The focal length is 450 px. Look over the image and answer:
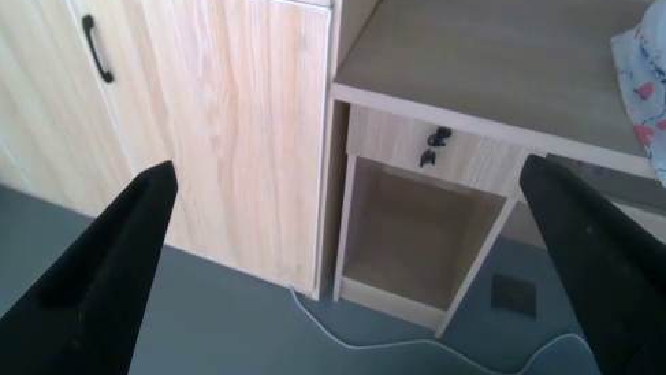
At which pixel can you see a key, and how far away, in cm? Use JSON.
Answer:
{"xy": [430, 153], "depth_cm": 63.2}

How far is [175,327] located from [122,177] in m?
0.360

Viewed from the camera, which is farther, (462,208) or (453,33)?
(462,208)

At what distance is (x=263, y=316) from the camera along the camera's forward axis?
1025 millimetres

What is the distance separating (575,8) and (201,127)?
2.153 ft

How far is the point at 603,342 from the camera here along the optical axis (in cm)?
9.6

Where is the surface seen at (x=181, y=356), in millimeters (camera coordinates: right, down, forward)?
(-332, 369, 949)

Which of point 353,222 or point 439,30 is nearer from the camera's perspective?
point 439,30

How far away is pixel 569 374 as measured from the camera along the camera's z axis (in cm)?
99.3

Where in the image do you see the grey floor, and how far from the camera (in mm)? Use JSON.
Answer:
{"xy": [222, 348], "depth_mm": 970}

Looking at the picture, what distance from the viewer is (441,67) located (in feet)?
2.127

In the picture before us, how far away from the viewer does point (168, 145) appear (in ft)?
2.608

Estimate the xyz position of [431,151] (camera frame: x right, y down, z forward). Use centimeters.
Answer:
(13.5, -5.0, 63.2)

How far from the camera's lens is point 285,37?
0.581 metres

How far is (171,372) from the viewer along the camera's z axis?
3.038ft

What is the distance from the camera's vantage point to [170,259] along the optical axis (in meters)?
1.096

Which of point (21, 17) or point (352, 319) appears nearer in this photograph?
point (21, 17)

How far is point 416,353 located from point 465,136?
58.3 cm

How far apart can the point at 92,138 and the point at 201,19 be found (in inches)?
16.36
